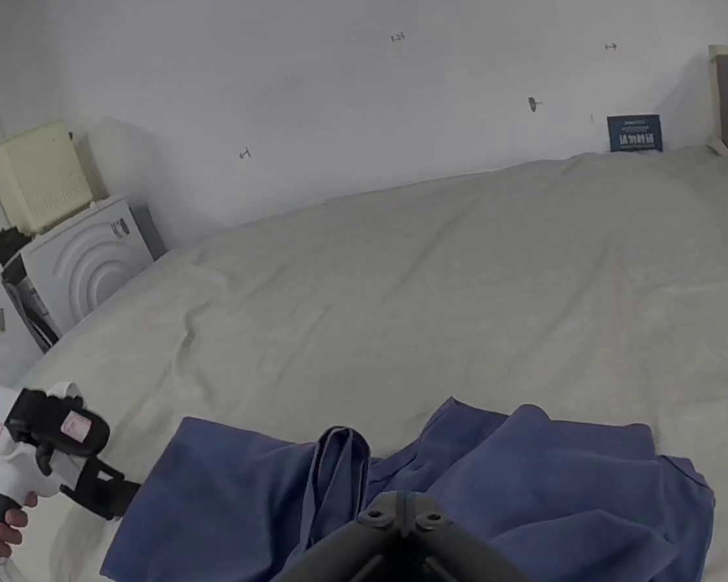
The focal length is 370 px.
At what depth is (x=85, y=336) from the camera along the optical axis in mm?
816

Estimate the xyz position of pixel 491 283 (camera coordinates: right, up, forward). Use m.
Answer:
(0.147, 0.010, 0.412)

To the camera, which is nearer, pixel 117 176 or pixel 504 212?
pixel 504 212

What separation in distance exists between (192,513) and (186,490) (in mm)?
21

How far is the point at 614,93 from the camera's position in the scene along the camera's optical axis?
2.679 ft

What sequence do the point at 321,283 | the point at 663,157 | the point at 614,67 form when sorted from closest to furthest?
the point at 321,283, the point at 663,157, the point at 614,67

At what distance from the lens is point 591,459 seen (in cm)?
16.8

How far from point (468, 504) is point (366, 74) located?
116.0 cm

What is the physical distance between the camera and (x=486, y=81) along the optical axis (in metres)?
0.936

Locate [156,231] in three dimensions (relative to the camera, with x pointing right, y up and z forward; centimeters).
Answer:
(-98.9, 30.0, 159.6)

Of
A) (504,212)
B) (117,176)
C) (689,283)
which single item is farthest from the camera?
(117,176)

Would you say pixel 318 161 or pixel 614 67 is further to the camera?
pixel 318 161

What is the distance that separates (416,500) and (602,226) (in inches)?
20.36

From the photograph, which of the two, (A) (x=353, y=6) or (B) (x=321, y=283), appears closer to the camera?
(B) (x=321, y=283)

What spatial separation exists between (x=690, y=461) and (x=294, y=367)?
366 millimetres

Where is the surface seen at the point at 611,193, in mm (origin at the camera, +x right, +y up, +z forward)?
(445, 192, 566)

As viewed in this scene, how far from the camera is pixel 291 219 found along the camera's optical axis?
1090mm

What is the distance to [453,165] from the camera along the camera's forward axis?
1.084m

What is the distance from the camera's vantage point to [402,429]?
27.1 centimetres

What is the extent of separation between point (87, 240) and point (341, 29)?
45.90 inches

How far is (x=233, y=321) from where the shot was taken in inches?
21.38

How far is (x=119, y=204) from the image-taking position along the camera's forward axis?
134.9 cm

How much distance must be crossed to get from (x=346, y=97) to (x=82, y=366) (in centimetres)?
102.5
